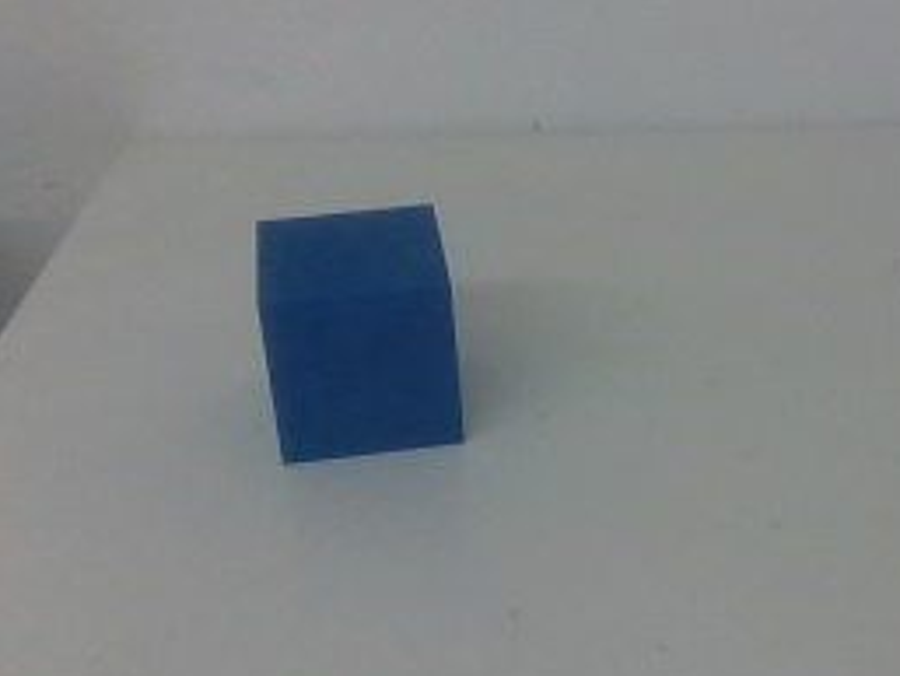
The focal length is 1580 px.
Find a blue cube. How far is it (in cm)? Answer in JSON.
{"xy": [358, 299], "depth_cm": 42.1}
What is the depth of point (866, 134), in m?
0.641
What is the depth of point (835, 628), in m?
0.378
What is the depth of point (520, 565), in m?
0.407
